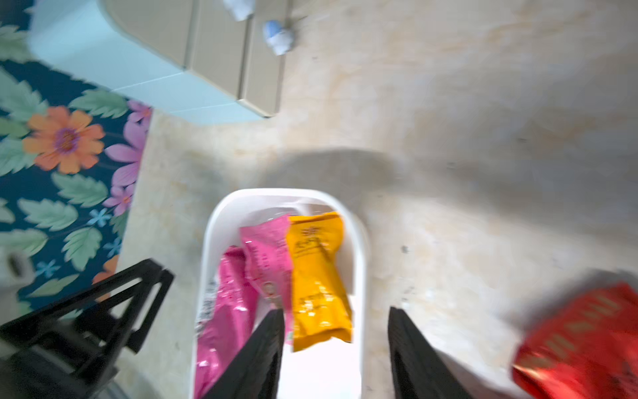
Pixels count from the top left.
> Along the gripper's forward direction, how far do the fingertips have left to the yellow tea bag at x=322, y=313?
55mm
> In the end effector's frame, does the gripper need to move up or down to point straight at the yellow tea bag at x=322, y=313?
down
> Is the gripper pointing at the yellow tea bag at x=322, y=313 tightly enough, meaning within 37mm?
nope
